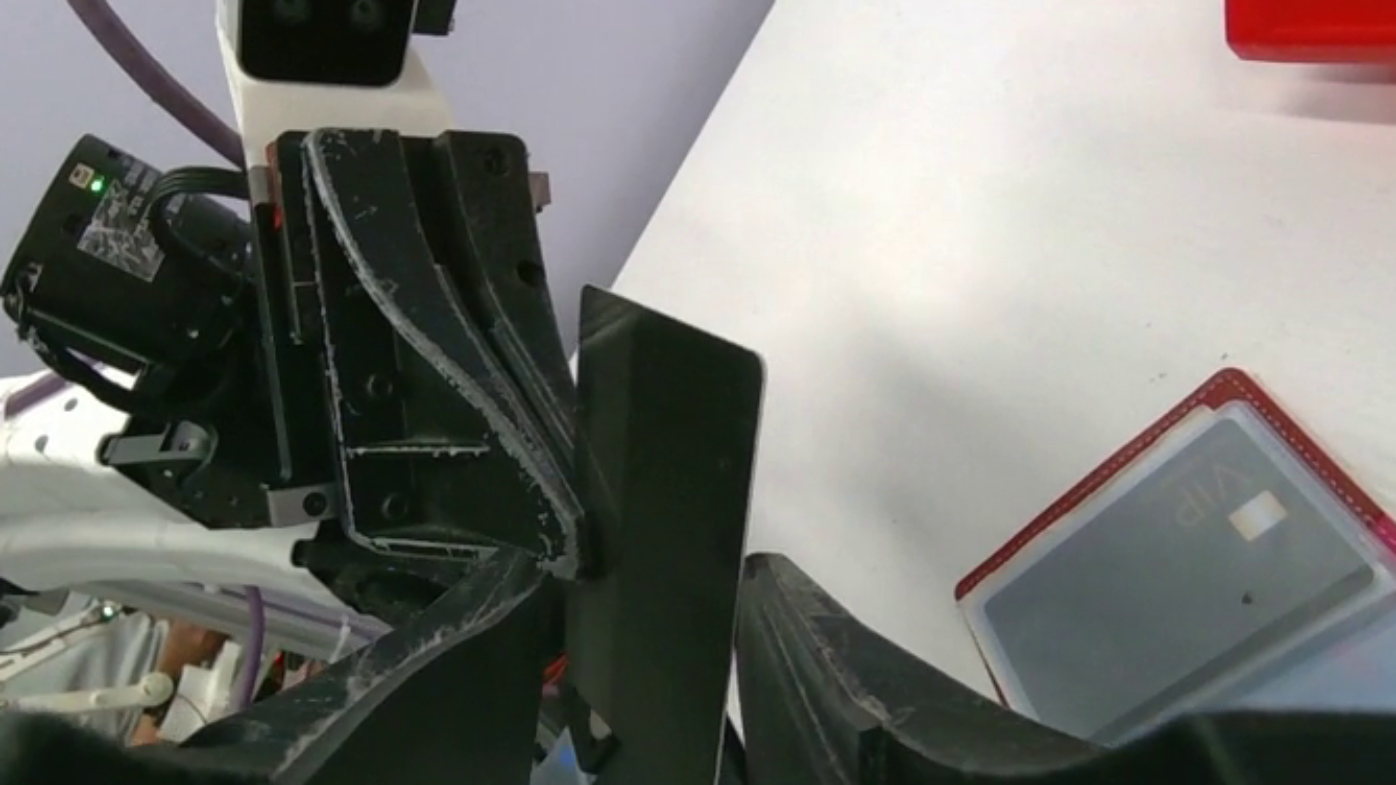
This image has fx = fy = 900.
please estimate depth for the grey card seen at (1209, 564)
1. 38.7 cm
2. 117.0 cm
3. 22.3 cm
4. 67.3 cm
3
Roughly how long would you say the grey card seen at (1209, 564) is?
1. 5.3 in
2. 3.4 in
2
